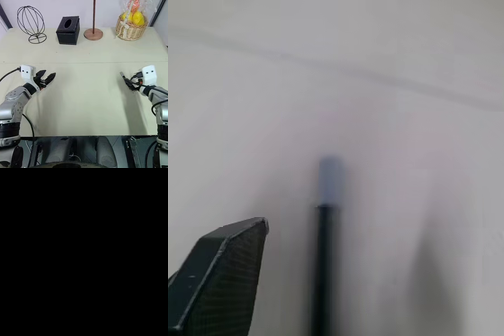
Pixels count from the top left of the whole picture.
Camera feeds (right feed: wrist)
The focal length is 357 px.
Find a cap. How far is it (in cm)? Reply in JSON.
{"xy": [330, 179], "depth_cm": 15.4}
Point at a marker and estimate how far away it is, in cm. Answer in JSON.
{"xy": [319, 303], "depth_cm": 12.3}
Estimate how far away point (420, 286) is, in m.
0.135
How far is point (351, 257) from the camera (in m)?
0.136
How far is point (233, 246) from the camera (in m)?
0.076
